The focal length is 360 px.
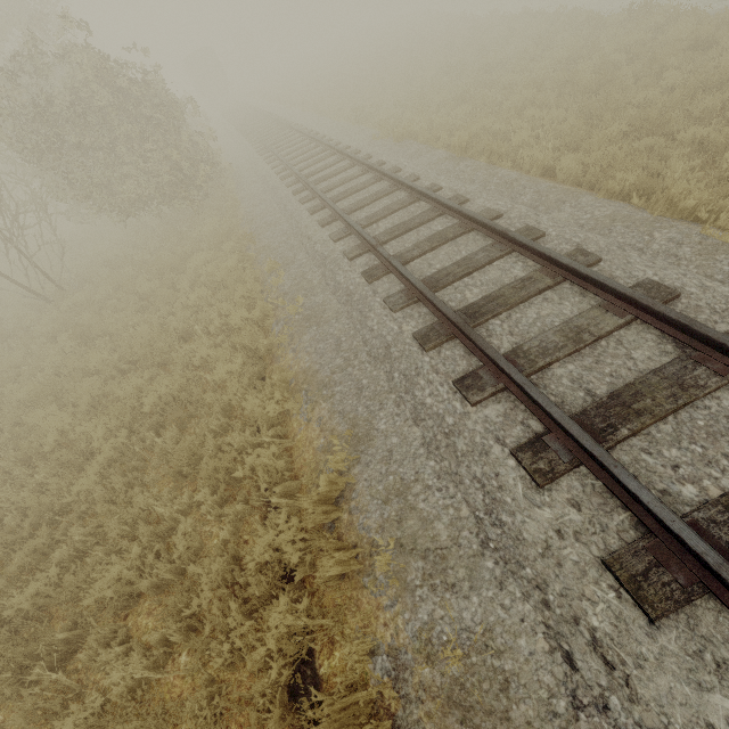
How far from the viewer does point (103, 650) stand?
3.68 metres

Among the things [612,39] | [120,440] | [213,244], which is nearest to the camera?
[120,440]

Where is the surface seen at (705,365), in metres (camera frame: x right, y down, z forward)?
(2.97, 0.00, 3.17)

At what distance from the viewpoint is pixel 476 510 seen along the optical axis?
10.3ft

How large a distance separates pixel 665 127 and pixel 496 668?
30.0 feet

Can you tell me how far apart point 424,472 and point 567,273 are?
3.02 meters

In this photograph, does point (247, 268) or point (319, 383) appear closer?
point (319, 383)

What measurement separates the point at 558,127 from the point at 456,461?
28.9ft

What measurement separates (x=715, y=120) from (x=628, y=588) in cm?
861

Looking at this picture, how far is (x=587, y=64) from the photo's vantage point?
10.2 metres

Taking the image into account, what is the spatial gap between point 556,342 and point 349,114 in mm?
16976

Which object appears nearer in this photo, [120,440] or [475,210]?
[120,440]

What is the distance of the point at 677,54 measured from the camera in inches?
349

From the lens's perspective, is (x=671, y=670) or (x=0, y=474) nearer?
(x=671, y=670)

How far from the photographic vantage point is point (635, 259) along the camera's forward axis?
4438mm

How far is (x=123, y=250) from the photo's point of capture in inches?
503

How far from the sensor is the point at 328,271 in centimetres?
680

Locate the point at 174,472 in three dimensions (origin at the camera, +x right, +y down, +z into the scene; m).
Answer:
(-2.64, 1.50, 5.07)

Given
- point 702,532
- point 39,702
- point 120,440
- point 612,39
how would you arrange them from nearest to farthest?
1. point 702,532
2. point 39,702
3. point 120,440
4. point 612,39

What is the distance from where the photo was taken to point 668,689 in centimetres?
205

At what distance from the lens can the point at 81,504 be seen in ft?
16.4
